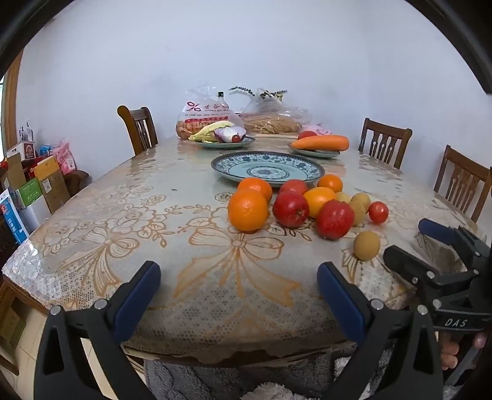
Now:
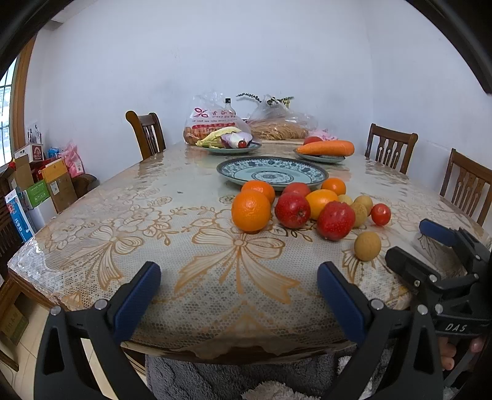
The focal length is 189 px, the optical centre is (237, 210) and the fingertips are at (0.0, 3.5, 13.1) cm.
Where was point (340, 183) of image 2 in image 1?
[337, 179]
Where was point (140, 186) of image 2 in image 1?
[133, 184]
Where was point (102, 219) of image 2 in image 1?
[96, 220]
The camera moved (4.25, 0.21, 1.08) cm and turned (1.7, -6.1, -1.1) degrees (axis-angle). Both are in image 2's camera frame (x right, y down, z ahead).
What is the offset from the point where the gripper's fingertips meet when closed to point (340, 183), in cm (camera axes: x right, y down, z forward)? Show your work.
Match in image 1: (337, 179)
Lens distortion: too large to triangulate
Depth by eye ~ 20.5 cm
Right of the camera ~ 12.6 cm
Down from the camera ~ -3.3 cm
From the fingertips = (right, down, depth) - fingertips = (12.6, -3.3, 20.5) - (0.0, 3.5, 13.1) = (12.6, -6.8, 7.4) cm
Between the fingers? no
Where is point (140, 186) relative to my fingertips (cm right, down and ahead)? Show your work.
Match in image 1: (133, 184)
Lens distortion: too large to triangulate
Depth by eye ~ 28.0 cm
Right of the camera ~ -16.0 cm
Down from the camera ~ -3.9 cm
From the fingertips = (right, down, depth) - fingertips = (-16.0, -3.9, 28.0) - (0.0, 3.5, 13.1) = (-16.0, -7.4, 14.9) cm
Between the fingers? no
